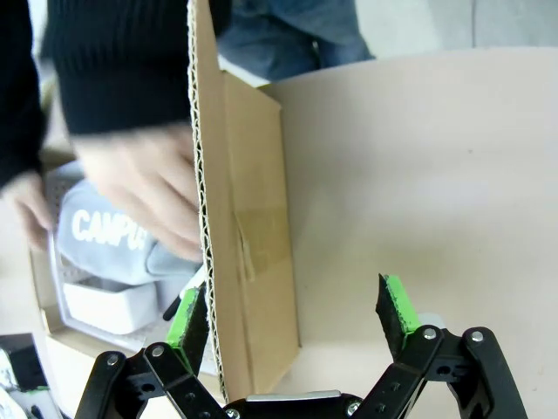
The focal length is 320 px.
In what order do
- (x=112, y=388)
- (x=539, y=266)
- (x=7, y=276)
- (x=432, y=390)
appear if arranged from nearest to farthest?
(x=112, y=388), (x=539, y=266), (x=432, y=390), (x=7, y=276)

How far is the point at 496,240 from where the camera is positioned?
0.229m

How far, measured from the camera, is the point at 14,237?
1.078 ft

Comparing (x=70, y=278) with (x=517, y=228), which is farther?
(x=70, y=278)

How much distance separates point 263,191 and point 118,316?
0.215 metres

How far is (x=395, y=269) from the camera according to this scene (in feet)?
0.875

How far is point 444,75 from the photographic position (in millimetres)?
239

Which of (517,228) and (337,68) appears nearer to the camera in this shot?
(517,228)

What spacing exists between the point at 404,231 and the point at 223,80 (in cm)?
19.1

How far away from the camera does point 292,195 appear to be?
0.992ft

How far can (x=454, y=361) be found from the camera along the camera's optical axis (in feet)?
0.276

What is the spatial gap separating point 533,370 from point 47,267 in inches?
23.77

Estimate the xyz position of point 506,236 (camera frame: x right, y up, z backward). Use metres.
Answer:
(0.195, -0.017, -0.225)

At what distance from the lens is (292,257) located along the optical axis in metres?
0.305

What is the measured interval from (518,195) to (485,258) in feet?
0.205

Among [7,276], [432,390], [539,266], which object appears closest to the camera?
[539,266]

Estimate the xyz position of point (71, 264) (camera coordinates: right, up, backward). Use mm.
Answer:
(-285, -67, -366)

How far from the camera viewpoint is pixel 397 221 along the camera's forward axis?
0.870 ft

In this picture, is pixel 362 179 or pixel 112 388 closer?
pixel 112 388

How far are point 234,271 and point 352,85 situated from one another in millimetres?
198

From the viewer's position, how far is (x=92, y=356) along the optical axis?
296mm

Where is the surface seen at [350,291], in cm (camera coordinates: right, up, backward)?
(6.6, -7.0, -28.4)

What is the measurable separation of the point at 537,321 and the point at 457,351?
0.224 m
